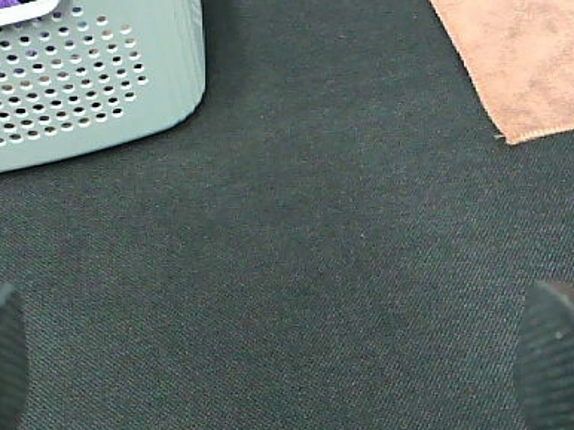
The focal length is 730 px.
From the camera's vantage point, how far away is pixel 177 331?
1.308 ft

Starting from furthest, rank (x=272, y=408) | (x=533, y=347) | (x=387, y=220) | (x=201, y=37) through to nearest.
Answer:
(x=201, y=37) > (x=387, y=220) > (x=272, y=408) > (x=533, y=347)

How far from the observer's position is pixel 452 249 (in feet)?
1.357

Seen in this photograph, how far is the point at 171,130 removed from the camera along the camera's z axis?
1.572ft

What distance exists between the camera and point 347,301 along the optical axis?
401mm

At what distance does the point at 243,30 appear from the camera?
52.9cm

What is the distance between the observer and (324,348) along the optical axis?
1.269 ft

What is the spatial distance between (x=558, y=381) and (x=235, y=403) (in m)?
0.280

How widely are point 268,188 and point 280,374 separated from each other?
0.383 feet

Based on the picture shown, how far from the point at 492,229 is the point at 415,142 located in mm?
75

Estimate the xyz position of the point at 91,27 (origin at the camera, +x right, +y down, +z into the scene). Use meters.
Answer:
(-0.104, -0.100, 0.383)

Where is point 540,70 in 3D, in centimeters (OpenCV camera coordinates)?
(16.7, -9.5, 48.2)

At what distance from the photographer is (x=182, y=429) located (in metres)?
0.370

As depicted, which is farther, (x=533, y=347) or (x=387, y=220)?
(x=387, y=220)

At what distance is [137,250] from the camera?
42.9 centimetres

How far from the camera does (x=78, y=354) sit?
39.6cm

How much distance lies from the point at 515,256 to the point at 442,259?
0.127 feet

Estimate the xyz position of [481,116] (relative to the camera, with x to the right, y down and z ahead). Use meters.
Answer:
(0.123, -0.062, 0.465)

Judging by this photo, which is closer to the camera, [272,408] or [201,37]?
[272,408]

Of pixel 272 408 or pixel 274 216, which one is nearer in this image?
pixel 272 408

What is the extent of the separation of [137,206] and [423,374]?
193 mm

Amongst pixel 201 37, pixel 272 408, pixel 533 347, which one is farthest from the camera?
pixel 201 37

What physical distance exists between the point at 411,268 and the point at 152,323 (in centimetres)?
14.4
